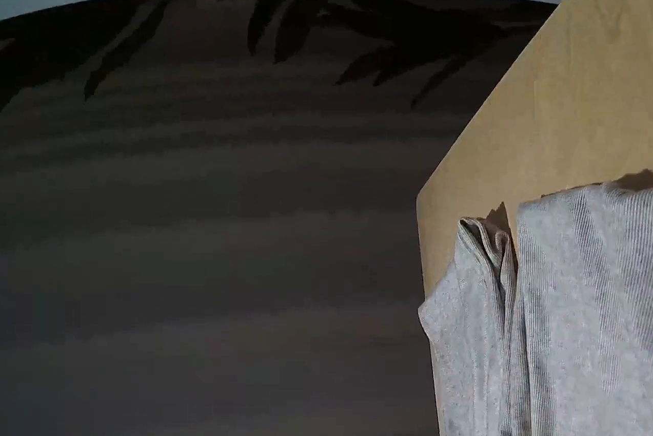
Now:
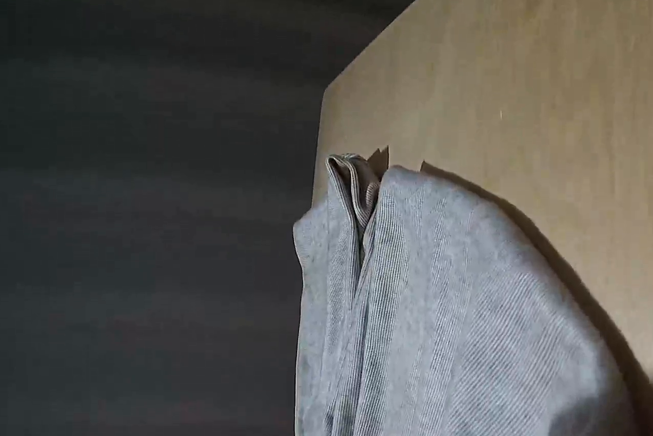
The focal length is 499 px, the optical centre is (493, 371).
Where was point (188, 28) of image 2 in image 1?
[274, 184]
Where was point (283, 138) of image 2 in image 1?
[376, 261]
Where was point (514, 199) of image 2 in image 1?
[643, 166]
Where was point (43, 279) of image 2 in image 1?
[186, 423]
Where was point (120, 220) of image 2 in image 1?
[249, 359]
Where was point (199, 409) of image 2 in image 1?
out of view
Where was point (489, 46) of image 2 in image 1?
[583, 79]
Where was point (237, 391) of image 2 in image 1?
out of view
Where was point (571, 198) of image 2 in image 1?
out of view
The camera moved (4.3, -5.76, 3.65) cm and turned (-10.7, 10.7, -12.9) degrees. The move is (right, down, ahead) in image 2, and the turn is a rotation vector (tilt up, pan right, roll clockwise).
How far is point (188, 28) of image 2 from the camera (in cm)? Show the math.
Same point in image 1: (274, 184)
Lens distortion: too large to triangulate
Depth by eye ≈ 82.0 cm
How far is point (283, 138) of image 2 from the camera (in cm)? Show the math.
Same point in image 1: (376, 261)
Lens distortion: too large to triangulate
Depth by eye ≈ 95.8 cm
